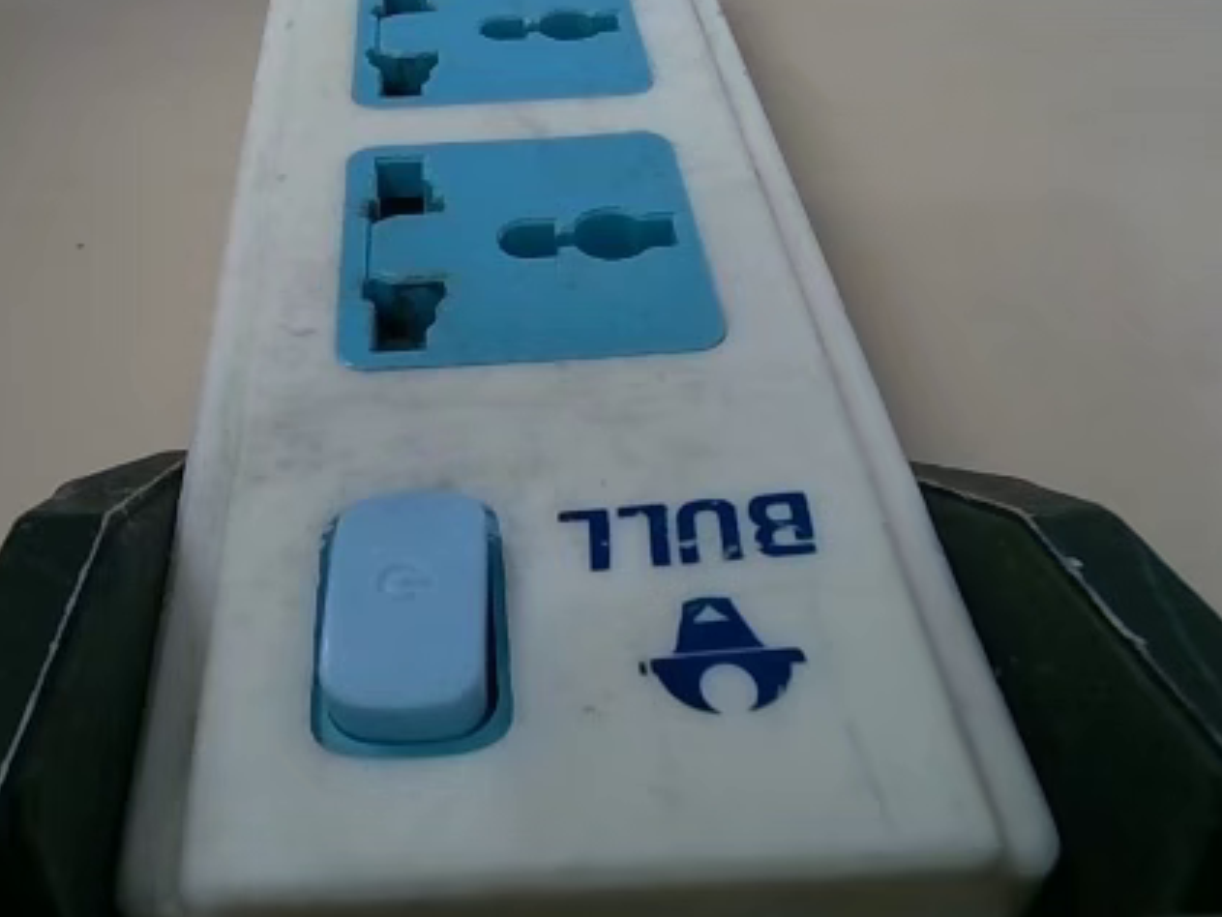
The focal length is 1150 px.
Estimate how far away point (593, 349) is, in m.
0.09
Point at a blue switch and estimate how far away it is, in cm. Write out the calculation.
Pixel: (413, 645)
Endpoints: (412, 491), (412, 753)
Apparent size = 753 - 491 = 262 px
Real size ≈ 1.7 cm
Distance from the camera = focal length × real size / apparent size = 1150 × 1.7 / 262 = 7.5 cm
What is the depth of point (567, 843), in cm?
6.3
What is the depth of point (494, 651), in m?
0.07
